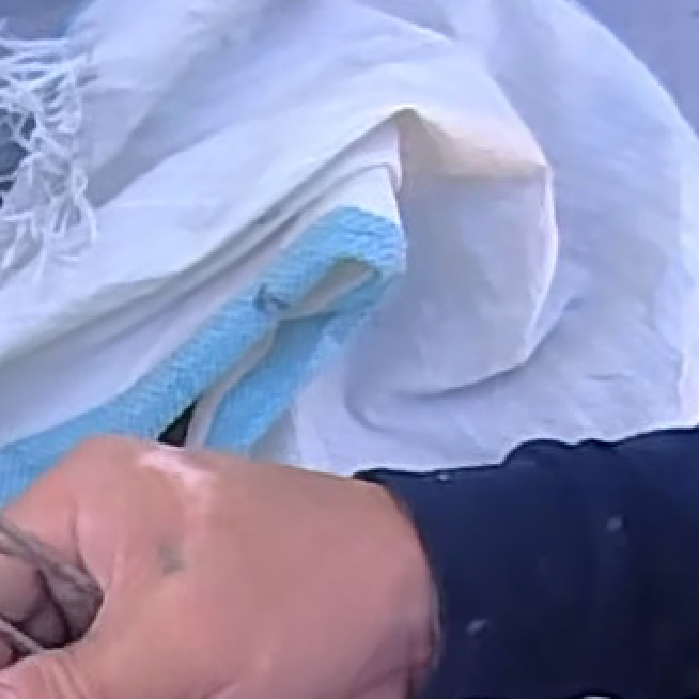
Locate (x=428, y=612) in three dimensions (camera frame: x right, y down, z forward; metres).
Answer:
(0.017, 0.057, 0.304)

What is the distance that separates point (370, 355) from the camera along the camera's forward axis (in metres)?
0.597

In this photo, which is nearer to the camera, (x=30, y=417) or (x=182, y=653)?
(x=182, y=653)

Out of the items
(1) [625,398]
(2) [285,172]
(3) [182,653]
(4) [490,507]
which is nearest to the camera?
(3) [182,653]

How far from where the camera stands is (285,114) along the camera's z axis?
20.68 inches

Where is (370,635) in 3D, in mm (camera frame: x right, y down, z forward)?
(4, 60, 294)

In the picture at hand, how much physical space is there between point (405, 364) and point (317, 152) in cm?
12.9

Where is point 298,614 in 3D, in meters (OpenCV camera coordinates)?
(-0.011, 0.054, 0.285)

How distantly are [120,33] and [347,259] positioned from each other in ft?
0.371

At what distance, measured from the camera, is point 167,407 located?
517 mm

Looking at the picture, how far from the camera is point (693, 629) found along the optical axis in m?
0.337

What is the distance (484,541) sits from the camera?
30.9 centimetres

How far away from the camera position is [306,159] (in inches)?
19.68

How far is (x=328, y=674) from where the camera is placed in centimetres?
28.7

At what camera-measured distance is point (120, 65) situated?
0.481 metres

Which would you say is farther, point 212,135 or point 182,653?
point 212,135

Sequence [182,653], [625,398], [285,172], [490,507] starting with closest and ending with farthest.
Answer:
[182,653] → [490,507] → [285,172] → [625,398]

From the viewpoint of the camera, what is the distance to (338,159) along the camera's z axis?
0.501 meters

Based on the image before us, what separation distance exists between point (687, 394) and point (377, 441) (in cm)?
12.8

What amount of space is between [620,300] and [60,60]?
0.257 metres

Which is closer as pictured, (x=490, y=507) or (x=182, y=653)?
(x=182, y=653)

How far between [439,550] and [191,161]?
253mm

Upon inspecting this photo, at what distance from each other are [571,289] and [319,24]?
6.29 inches
